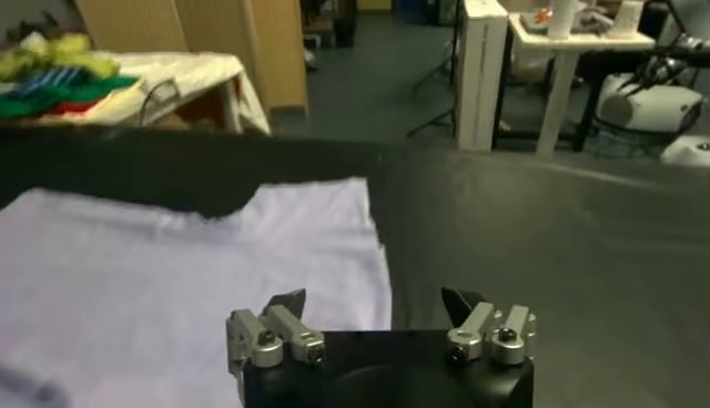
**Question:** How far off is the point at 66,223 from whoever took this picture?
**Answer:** 47.1 cm

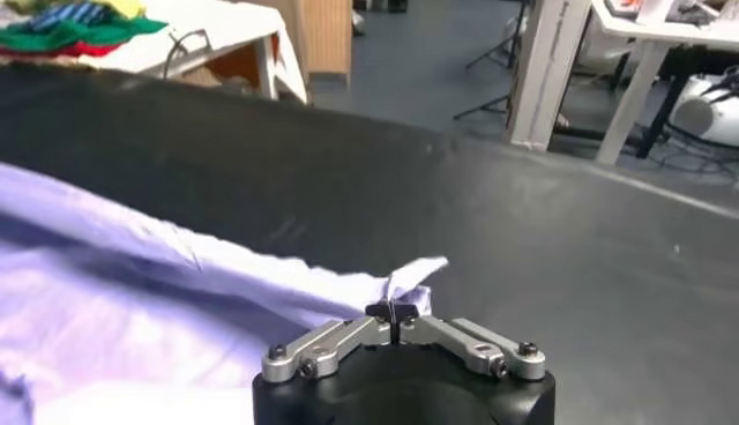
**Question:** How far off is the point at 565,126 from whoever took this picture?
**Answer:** 209.7 cm

